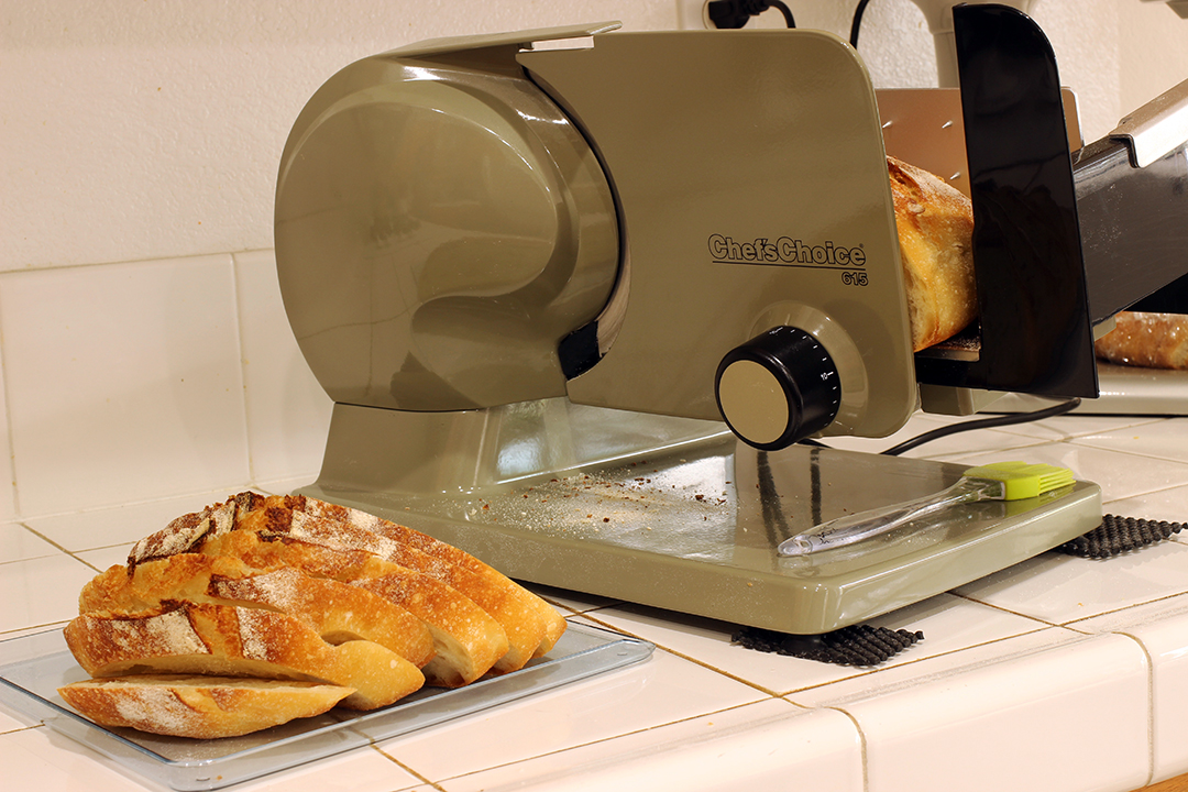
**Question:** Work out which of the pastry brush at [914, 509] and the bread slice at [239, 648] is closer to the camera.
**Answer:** bread slice

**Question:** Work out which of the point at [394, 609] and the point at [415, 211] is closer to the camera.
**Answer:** point at [394, 609]

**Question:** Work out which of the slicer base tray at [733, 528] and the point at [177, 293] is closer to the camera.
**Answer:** slicer base tray at [733, 528]

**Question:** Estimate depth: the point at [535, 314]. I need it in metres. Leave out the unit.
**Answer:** 0.935

